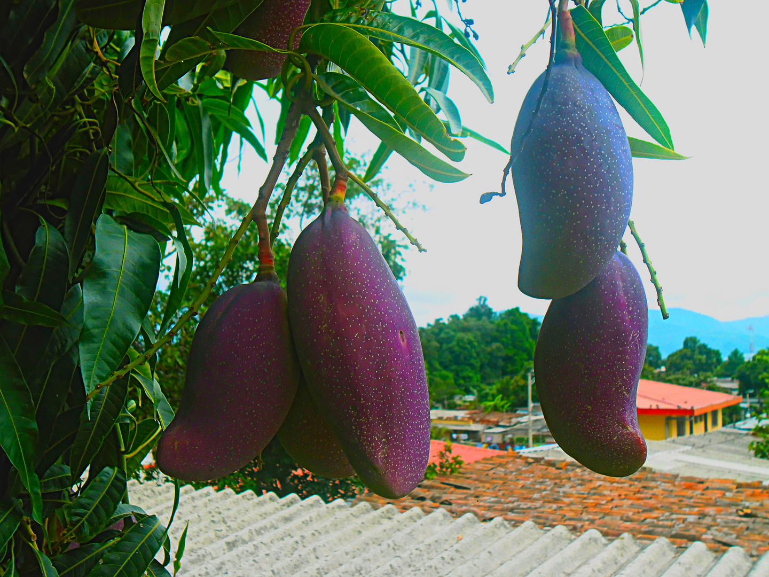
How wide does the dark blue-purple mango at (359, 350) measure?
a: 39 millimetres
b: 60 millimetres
b
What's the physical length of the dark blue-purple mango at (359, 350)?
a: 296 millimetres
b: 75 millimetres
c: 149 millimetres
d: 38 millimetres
c
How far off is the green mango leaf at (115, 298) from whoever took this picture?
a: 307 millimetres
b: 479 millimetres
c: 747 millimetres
b
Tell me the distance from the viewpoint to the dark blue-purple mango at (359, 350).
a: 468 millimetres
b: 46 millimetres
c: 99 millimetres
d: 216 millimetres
a
